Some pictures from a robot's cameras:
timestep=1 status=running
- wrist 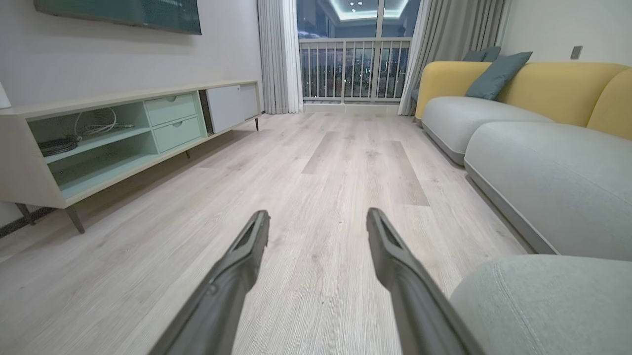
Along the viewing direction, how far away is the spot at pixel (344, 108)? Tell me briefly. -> Looks like 384 centimetres.
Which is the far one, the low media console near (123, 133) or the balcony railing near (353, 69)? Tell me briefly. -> It would be the balcony railing.
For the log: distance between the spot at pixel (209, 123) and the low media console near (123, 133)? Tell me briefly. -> roughly 70 centimetres
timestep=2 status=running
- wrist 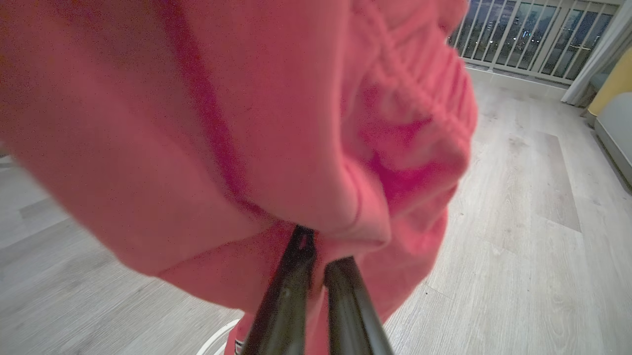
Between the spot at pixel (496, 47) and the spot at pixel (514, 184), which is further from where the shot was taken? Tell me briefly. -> It's the spot at pixel (496, 47).
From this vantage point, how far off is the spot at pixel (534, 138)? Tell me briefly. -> Close to 171 centimetres.
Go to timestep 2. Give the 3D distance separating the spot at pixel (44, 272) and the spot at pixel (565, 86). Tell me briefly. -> I get 447 centimetres.
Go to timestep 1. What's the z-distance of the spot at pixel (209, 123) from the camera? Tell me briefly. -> 189 centimetres.
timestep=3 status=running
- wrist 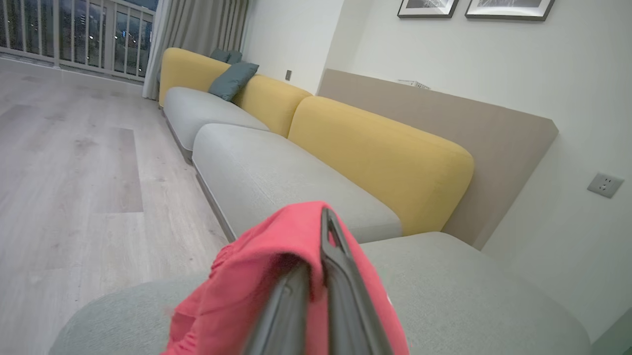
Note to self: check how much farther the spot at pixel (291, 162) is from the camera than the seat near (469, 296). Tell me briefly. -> It's 57 centimetres farther away.
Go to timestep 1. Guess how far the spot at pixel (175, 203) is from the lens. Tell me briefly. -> Roughly 130 centimetres from the viewpoint.
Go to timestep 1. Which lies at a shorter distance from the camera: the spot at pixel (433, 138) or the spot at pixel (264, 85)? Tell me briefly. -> Looks like the spot at pixel (433, 138).
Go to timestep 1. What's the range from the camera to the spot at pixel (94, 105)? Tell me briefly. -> Estimated at 106 centimetres.
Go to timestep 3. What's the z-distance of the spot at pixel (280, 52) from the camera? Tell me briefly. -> Roughly 273 centimetres from the viewpoint.
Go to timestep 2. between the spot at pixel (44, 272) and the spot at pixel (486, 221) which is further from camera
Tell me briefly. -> I think the spot at pixel (486, 221).
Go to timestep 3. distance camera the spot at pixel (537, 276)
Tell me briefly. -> 106 centimetres.
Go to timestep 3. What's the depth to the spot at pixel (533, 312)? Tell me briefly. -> Its depth is about 58 centimetres.
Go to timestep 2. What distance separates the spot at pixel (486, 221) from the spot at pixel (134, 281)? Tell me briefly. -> 120 centimetres or so.
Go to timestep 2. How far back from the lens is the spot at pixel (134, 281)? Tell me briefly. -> Around 66 centimetres.
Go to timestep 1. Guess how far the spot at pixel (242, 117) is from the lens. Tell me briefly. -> Estimated at 235 centimetres.
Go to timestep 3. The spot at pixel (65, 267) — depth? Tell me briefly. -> Approximately 73 centimetres.
